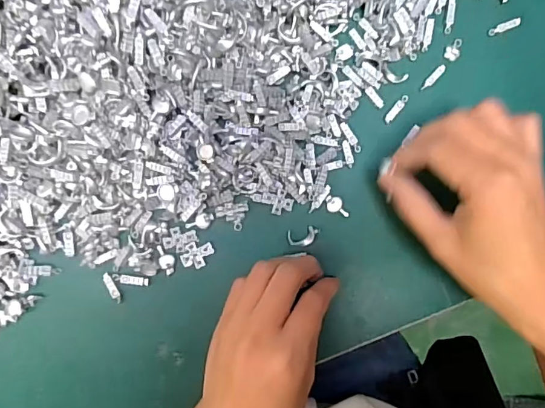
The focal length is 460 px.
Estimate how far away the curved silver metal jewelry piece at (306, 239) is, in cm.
29.7
